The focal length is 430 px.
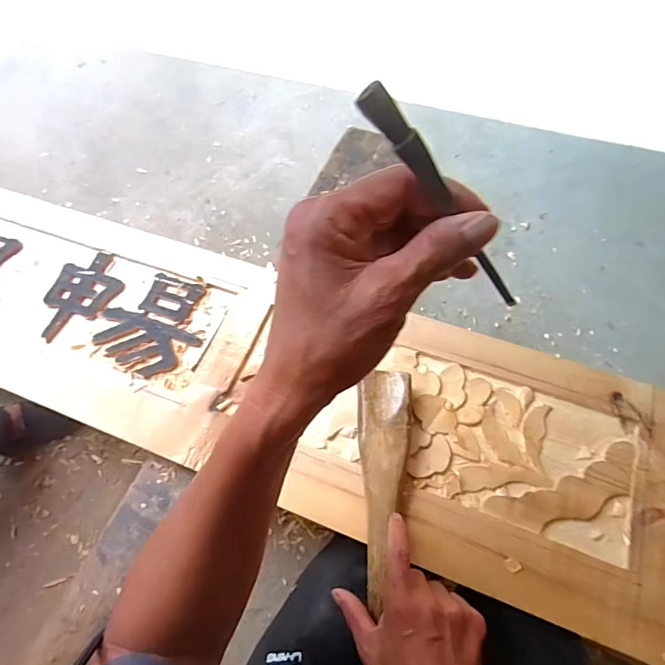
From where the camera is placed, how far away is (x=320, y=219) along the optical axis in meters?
0.200

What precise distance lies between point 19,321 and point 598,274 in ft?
4.827

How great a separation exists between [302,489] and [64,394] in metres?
0.351

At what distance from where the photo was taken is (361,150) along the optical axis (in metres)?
0.801

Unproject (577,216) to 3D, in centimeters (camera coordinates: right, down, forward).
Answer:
(77.4, -36.7, 137.4)

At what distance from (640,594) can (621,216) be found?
1137mm

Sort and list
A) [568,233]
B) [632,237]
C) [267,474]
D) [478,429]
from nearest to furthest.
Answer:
1. [267,474]
2. [478,429]
3. [632,237]
4. [568,233]

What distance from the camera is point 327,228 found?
0.656 ft

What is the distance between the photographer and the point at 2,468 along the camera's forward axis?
1139 mm

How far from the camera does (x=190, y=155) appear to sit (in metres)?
1.613

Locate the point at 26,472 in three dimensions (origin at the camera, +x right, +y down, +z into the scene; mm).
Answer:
(-801, 366, 1125)

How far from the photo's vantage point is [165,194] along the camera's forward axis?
151.0 centimetres

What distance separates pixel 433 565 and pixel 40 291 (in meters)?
0.678

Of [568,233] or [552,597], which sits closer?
[552,597]

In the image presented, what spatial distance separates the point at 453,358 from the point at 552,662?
33.4 cm

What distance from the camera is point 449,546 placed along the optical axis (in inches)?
18.67

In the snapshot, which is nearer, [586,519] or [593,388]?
[586,519]

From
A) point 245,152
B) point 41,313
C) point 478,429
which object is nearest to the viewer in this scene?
point 478,429

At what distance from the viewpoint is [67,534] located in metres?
1.064

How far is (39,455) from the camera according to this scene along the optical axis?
114.1 cm

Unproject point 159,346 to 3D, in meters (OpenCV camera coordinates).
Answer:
(-0.243, 0.020, 0.606)

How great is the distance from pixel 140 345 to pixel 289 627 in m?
0.407

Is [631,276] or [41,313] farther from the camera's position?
[631,276]
